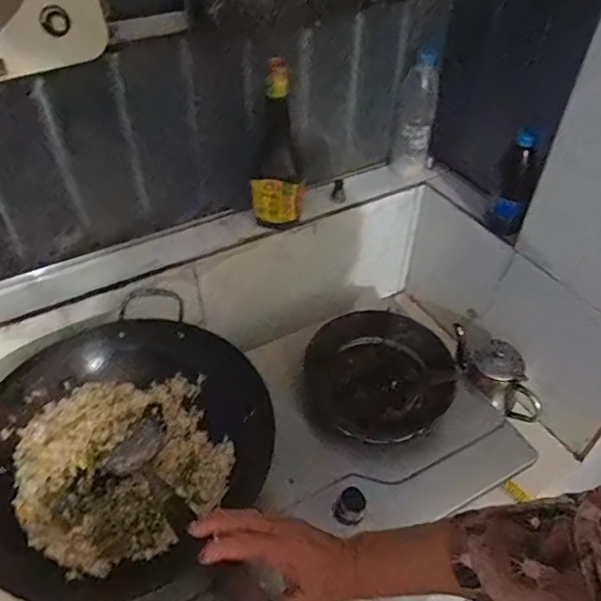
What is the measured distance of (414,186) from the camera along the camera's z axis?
3.316 feet

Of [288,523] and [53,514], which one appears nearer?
[288,523]

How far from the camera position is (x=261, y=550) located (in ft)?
1.559

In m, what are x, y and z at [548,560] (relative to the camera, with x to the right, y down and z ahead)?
(0.185, 0.194, 0.407)

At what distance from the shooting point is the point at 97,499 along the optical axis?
70.3cm

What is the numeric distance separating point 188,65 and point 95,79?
123 millimetres

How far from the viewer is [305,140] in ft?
2.996

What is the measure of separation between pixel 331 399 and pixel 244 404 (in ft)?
0.587

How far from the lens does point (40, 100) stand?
0.665 m

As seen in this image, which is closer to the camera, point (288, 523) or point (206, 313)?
point (288, 523)

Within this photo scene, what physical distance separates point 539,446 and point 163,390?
642mm

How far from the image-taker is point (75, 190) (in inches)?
30.35

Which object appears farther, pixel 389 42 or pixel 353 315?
pixel 353 315

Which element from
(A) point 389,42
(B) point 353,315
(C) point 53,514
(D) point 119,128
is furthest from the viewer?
(B) point 353,315

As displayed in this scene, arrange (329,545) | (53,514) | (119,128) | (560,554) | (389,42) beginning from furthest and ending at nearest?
(389,42) → (119,128) → (53,514) → (329,545) → (560,554)

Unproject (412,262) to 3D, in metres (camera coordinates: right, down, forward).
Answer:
(0.228, -0.077, 1.110)

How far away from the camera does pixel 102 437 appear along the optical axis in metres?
0.757

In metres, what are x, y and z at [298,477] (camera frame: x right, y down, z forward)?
(-0.003, 0.268, 0.822)

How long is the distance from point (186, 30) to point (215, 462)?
1.838 ft

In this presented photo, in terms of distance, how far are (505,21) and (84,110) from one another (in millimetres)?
587

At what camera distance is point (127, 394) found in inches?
31.26

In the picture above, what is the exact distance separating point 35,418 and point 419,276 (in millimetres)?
739

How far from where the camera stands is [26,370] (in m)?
0.743
